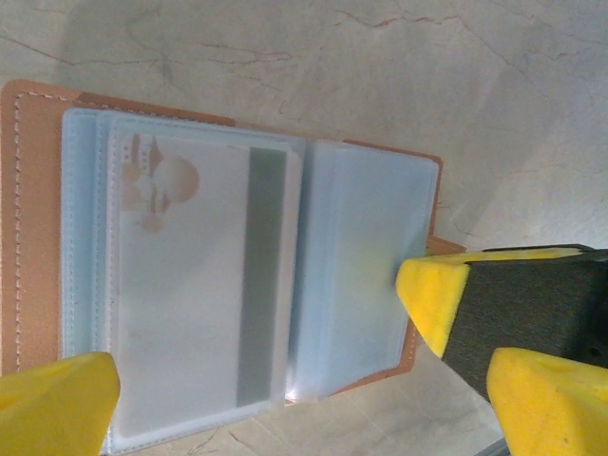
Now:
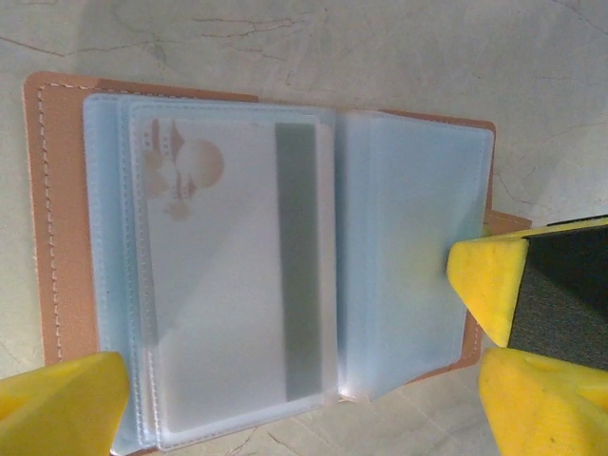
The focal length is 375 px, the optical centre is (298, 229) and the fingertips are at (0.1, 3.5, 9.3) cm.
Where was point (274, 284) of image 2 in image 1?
[236, 297]
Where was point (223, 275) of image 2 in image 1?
[190, 288]
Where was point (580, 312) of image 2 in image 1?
[505, 330]
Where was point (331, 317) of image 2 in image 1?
[284, 327]
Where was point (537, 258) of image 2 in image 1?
[475, 282]
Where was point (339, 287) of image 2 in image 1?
[296, 299]
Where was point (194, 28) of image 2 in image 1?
[201, 51]
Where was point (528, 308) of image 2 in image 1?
[464, 324]
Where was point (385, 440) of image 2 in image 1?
[331, 439]
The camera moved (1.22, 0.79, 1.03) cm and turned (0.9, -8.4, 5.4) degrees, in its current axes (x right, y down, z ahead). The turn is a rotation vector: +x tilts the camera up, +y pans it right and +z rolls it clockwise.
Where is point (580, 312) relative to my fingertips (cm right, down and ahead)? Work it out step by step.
In image 1: (505, 330)
Lens distortion: small
Corrected for the turn = (505, 330) rotated by (-0.9, 8.4, -5.4) degrees = (595, 322)
Disparity in x = 595 − 580 = 15 px
Pixels from centre = 595 − 298 = 297 px
Depth = (focal length × move right − pixels from centre × move ahead) ÷ disparity = (375 × 1.22 − 297 × 1.03) ÷ 15 = (457.5 − 305.91) ÷ 15 = 151.59 ÷ 15 = 10.1 cm
Right of the camera = (x − centre x) × depth ÷ focal length = (580 − 298) × 10.1 ÷ 375 = 7.6 cm
Down from the camera = (y − centre y) × depth ÷ focal length = (312 − 229) × 10.1 ÷ 375 = 2.2 cm
Offset = (right, down, depth) − fingertips = (7.6, 2.2, 10.1) − (0.1, 3.5, 9.3) = (7.5, -1.3, 0.8) cm
Between the fingers? no
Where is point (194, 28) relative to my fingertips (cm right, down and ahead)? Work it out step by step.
In image 1: (201, 51)
Lens distortion: small
Corrected for the turn = (201, 51) rotated by (-0.9, 8.4, -5.4) degrees = (243, 70)
Disparity in x = 243 − 194 = 49 px
Pixels from centre = 243 − 298 = -55 px
Depth = (focal length × move right − pixels from centre × move ahead) ÷ disparity = (375 × 1.22 − (-55) × 1.03) ÷ 49 = (457.5 − (-56.65)) ÷ 49 = 514.15 ÷ 49 = 10.5 cm
Right of the camera = (x − centre x) × depth ÷ focal length = (194 − 298) × 10.5 ÷ 375 = -2.9 cm
Down from the camera = (y − centre y) × depth ÷ focal length = (28 − 229) × 10.5 ÷ 375 = -5.6 cm
Offset = (right, down, depth) − fingertips = (-2.9, -5.6, 10.5) − (0.1, 3.5, 9.3) = (-3.0, -9.1, 1.2) cm
Between the fingers? no
